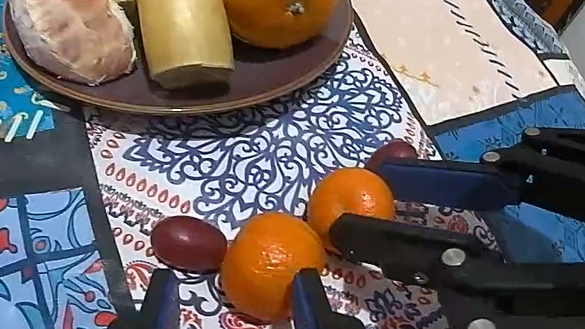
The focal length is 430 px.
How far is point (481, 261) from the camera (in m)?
0.104
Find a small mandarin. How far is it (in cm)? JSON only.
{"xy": [272, 264], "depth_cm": 13.2}
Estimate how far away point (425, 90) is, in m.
0.228
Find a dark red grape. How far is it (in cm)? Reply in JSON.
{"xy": [189, 243], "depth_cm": 15.1}
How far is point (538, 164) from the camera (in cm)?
12.6
